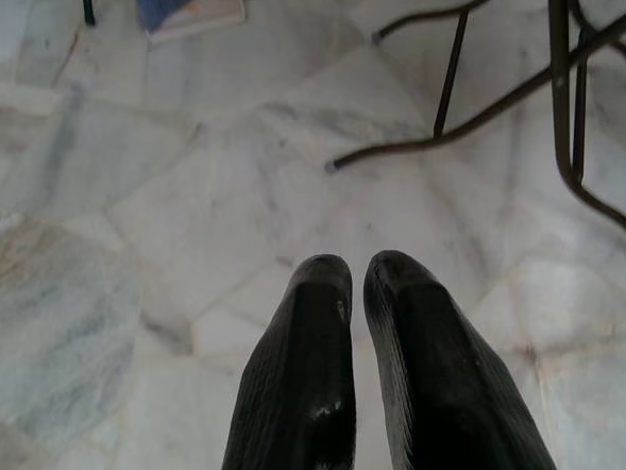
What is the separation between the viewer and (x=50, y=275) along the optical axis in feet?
2.760

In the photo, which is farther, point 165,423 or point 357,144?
point 357,144

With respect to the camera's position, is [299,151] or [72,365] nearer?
[72,365]

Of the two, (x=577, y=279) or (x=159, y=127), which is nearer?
(x=577, y=279)

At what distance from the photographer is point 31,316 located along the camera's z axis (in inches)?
31.68

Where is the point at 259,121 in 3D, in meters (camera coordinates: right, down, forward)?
(-0.121, -0.257, 0.982)

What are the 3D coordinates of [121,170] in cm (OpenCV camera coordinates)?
(-41.2, -13.9, 93.6)

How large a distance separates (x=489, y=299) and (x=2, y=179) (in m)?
1.033

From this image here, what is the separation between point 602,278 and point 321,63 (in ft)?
2.550

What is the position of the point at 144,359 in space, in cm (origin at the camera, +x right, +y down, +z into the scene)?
(-29.5, 21.8, 75.4)

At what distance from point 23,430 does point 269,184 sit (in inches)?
23.76

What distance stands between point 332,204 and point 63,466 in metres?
0.639

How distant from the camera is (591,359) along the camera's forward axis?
0.726m

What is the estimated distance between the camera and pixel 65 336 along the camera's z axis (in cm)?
78.1

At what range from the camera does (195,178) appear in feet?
3.024

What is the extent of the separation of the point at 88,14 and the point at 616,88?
133.2 cm

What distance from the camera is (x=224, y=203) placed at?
2.929 feet

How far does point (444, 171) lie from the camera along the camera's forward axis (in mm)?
907

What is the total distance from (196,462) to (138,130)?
0.700 meters

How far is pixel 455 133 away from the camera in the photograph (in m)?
0.736

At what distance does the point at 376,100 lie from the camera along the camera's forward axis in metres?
0.999
